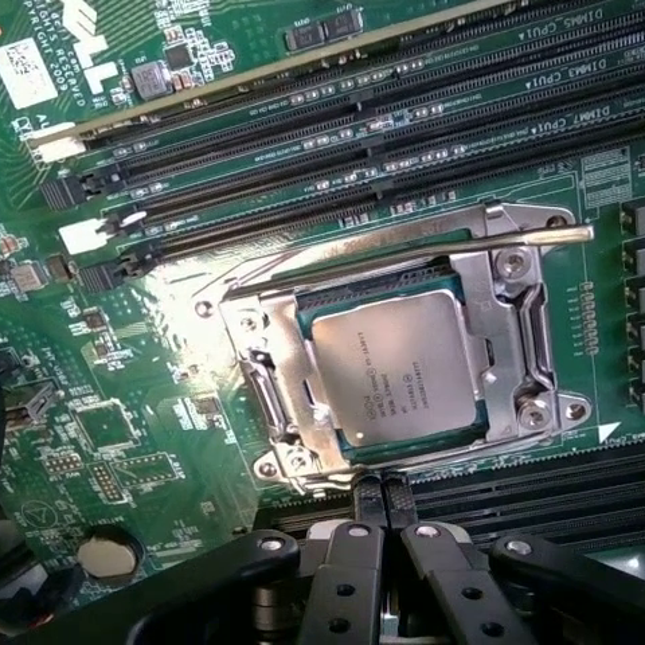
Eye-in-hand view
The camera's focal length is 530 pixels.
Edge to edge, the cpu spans 40 millimetres.
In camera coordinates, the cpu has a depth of 141 millimetres.
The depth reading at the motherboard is 151 millimetres.
